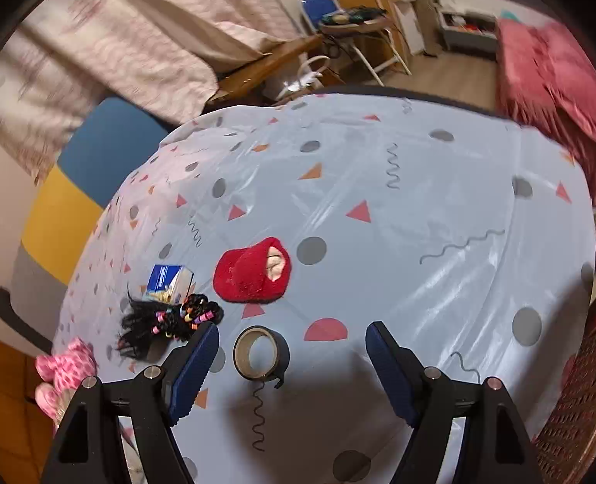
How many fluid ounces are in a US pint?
16 fluid ounces
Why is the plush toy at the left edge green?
The plush toy at the left edge isn't green; it's pink.
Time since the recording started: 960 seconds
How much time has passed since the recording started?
960 seconds have passed since the recording started.
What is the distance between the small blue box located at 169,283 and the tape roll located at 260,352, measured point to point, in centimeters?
The 3D distance between the small blue box located at 169,283 and the tape roll located at 260,352 comes to 15.2 centimetres.
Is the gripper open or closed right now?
The gripper is open, with its two fingers spread apart.
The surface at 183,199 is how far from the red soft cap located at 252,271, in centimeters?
The distance separating the red soft cap located at 252,271 and the surface at 183,199 is roughly 23.7 centimetres.
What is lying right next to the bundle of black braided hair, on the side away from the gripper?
A small blue and white box
